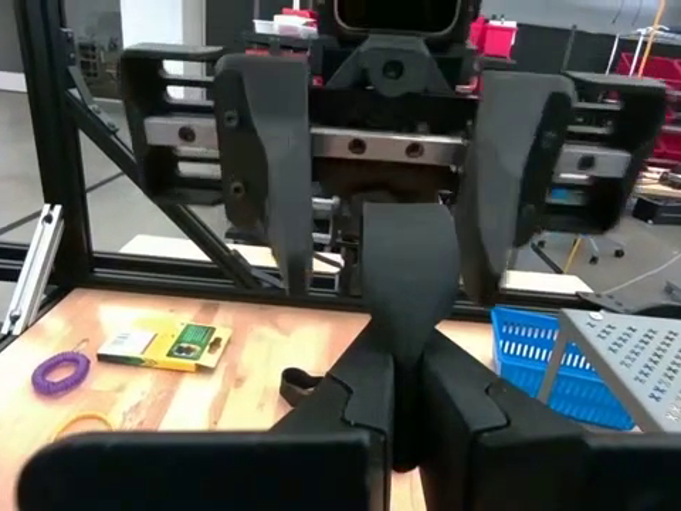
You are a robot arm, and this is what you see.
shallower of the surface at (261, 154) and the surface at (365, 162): The surface at (261, 154).
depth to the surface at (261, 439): 1.4 in.
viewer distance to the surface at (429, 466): 3.1 in.
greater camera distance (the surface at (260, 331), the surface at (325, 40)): The surface at (260, 331).
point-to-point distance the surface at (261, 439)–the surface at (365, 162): 5.5 in.
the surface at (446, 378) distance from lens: 2.9 in.
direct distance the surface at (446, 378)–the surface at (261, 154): 3.6 in.
